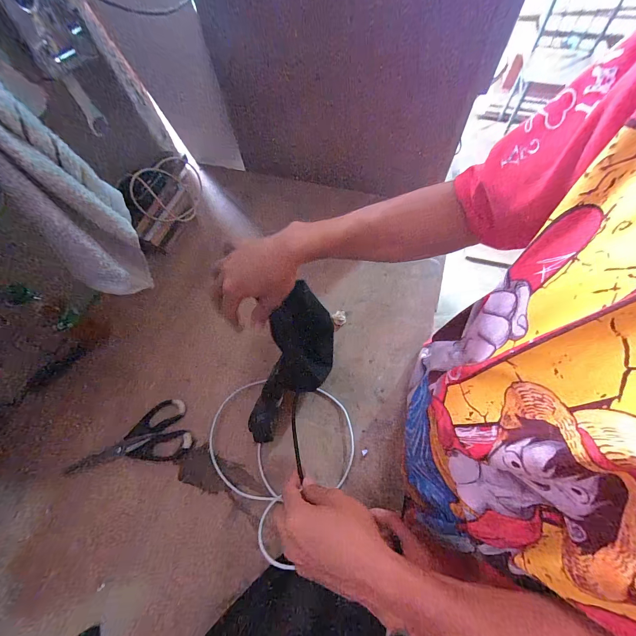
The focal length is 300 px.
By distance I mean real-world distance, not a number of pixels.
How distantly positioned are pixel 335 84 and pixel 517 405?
591mm

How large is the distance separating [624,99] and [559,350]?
169mm

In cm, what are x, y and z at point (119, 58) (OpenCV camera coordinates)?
(-42.4, -55.4, 64.9)

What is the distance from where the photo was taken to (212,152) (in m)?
0.836

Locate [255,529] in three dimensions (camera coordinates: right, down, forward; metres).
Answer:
(-0.097, 0.329, 0.471)

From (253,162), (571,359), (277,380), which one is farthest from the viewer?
(253,162)

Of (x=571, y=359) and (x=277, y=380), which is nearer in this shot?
(x=571, y=359)

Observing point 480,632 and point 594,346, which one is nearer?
point 594,346

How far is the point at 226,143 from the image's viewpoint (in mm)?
802

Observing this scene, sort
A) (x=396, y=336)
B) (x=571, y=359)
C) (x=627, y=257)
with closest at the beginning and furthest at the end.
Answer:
(x=627, y=257)
(x=571, y=359)
(x=396, y=336)

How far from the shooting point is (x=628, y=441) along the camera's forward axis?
0.566 ft

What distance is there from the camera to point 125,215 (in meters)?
0.431

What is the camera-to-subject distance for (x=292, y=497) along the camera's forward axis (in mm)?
329

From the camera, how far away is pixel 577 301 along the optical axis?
0.217m

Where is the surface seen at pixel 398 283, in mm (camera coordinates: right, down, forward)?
(170, -72, 645)

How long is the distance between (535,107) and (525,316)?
8.316 feet

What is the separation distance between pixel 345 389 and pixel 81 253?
45.6cm

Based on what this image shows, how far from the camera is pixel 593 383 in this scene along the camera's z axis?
0.200 metres

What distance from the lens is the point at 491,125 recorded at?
2.202 m

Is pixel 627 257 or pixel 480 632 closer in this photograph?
pixel 627 257

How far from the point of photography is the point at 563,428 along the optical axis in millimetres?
212

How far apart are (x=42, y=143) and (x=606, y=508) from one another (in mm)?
599

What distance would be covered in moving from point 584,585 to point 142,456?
0.582 m
